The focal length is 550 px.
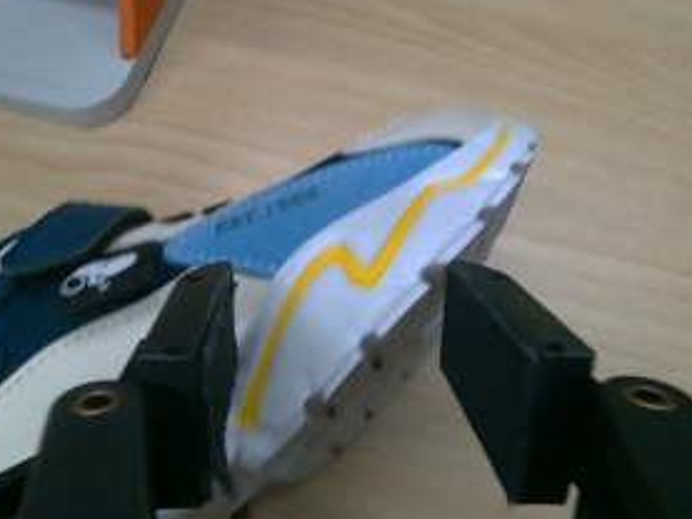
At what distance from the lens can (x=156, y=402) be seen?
7.0 centimetres

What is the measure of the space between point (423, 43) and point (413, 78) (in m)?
0.02

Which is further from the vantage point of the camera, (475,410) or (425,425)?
(425,425)

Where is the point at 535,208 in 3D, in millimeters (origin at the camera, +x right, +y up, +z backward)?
(74, 20, -222)

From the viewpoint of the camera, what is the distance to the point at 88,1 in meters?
0.24

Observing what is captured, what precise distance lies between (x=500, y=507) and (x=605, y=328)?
0.246ft

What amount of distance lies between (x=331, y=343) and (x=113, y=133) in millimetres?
163

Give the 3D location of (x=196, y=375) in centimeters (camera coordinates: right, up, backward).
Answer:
(-2.0, -1.5, -7.0)

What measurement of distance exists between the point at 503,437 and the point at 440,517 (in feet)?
0.36

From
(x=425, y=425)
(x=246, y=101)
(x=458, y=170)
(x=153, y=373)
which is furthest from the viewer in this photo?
(x=246, y=101)

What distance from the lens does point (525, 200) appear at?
0.22 m

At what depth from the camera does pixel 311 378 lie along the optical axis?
0.364 ft

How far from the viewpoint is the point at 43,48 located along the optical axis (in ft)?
0.75

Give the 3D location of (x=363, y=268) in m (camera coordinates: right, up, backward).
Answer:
(0.004, -0.002, -0.126)

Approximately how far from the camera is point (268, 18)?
252mm

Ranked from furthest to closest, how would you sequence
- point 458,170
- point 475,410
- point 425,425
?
point 425,425 → point 458,170 → point 475,410

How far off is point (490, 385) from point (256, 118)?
0.579 feet

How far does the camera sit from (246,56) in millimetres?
244

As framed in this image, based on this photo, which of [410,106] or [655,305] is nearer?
[655,305]

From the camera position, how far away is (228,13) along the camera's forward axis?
25.2 centimetres

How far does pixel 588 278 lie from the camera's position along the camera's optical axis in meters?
0.21

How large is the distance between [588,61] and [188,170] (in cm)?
18.2

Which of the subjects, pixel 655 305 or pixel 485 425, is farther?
pixel 655 305
